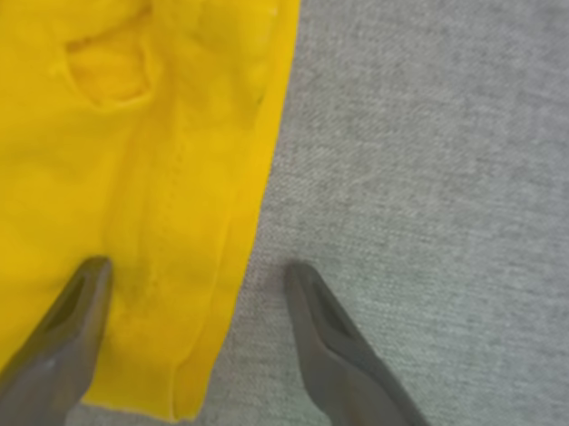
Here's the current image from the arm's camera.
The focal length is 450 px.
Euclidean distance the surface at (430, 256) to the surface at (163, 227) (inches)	2
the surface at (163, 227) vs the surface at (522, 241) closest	surface at (163, 227)
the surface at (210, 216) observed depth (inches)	3
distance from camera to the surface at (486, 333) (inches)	4
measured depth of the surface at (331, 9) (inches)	4
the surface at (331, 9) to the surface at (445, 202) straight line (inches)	2
